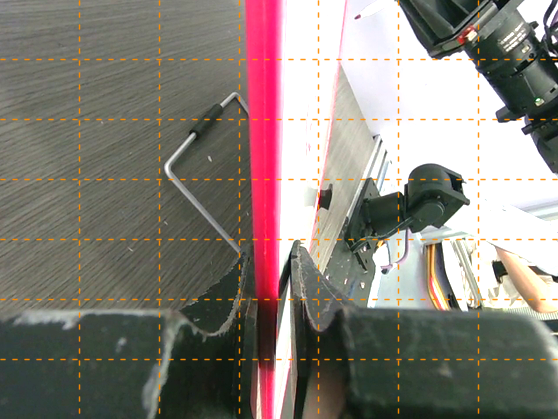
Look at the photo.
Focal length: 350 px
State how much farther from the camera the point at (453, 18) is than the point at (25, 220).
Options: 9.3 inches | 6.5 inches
6.5 inches
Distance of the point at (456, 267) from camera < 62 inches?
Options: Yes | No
Yes
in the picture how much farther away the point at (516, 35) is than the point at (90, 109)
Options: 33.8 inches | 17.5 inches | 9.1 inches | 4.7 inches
4.7 inches
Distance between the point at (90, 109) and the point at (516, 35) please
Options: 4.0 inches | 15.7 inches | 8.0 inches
15.7 inches
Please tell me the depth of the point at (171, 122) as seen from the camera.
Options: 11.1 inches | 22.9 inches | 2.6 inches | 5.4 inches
11.1 inches
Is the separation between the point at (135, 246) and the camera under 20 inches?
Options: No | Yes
Yes
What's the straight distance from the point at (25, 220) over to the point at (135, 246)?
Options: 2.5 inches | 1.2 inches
2.5 inches
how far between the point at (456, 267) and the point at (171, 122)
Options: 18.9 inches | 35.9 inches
35.9 inches
